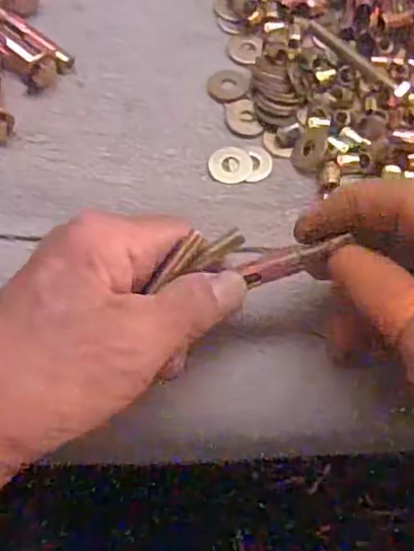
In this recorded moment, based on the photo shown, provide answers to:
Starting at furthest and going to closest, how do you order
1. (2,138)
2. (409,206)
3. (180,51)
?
(180,51), (2,138), (409,206)

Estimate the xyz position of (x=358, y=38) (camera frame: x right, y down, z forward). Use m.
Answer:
(0.080, -0.125, 0.325)

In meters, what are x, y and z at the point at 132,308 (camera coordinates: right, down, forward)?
(-0.024, 0.010, 0.215)

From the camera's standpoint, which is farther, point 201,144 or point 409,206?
point 201,144

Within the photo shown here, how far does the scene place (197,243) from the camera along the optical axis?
238 millimetres

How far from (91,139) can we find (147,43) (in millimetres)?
69

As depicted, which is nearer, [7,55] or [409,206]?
[409,206]

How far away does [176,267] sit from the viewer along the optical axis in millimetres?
237

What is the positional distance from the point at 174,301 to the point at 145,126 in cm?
12.1

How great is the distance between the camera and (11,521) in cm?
25.2

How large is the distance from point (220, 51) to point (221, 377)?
0.171 m

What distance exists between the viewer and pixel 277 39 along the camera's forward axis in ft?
1.078

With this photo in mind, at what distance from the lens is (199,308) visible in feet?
0.763

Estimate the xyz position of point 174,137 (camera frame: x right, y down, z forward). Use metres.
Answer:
(-0.016, -0.068, 0.311)

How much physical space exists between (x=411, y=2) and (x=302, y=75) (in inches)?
2.88

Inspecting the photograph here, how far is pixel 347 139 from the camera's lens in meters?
0.307

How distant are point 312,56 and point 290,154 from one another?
0.060m

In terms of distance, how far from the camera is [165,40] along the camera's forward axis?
1.099 ft

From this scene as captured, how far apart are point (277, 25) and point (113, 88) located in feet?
0.307

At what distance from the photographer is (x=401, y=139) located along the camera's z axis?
0.959 feet

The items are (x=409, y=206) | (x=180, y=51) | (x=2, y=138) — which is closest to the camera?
(x=409, y=206)

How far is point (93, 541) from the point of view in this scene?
0.272 m
